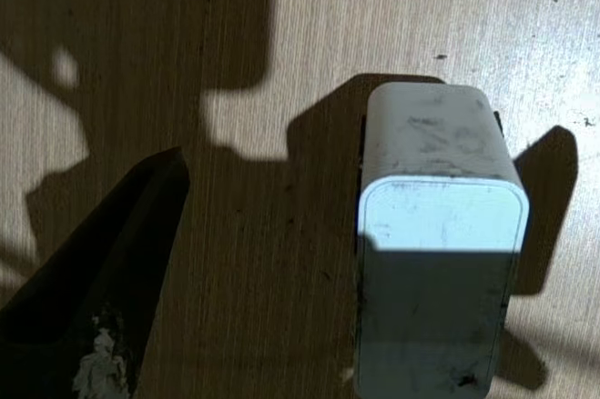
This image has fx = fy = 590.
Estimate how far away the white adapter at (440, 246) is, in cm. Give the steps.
Physical size: about 2.7 cm
Edges: (358, 240), (518, 253)
Size in pixels = sqrt((518 - 358)^2 + (253 - 240)^2) = 161 px
Depth = focal length * physical size / size in pixels = 590 * 2.7 / 161 = 9.9 cm
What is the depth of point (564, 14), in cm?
14.4
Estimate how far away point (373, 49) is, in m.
0.146
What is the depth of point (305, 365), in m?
0.167
